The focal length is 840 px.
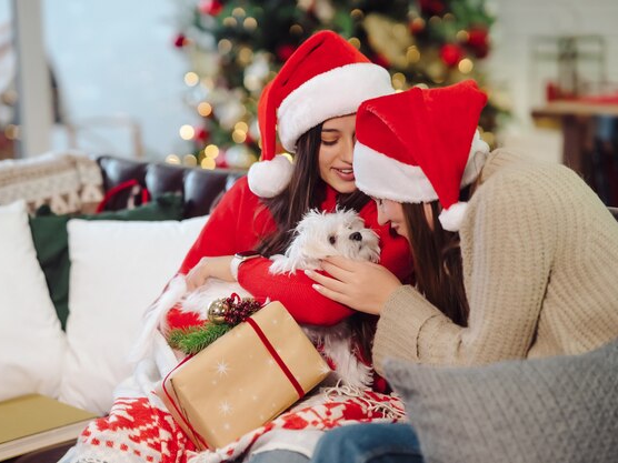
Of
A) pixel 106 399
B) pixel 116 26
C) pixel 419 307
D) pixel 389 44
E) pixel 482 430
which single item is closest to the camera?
pixel 482 430

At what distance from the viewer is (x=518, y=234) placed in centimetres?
141

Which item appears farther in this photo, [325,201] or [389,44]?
[389,44]

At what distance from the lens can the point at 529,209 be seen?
4.63ft

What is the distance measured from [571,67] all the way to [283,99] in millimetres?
4908

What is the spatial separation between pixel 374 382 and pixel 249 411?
0.35 m

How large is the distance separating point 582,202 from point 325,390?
0.65 m

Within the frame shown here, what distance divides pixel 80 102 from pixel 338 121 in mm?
3882

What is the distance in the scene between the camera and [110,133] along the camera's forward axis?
5574mm

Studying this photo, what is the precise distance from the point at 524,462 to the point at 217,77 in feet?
12.1

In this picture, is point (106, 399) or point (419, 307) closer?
point (419, 307)

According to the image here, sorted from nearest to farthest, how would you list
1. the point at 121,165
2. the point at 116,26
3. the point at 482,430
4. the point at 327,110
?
1. the point at 482,430
2. the point at 327,110
3. the point at 121,165
4. the point at 116,26

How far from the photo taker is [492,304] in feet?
4.72

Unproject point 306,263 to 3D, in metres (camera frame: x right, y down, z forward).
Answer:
(-0.01, 0.07, 1.78)

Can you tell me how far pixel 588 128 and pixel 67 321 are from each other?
388 centimetres

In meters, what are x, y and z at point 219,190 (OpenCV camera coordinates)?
(-0.28, -0.13, 2.57)

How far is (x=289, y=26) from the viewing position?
14.5ft

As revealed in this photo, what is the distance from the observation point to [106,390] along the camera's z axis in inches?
89.6

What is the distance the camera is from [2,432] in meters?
1.97

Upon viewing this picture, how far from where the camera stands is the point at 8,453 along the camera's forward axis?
190 centimetres

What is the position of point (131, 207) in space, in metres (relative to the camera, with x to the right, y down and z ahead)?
(-0.59, -0.08, 2.76)

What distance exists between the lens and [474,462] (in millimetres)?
1244
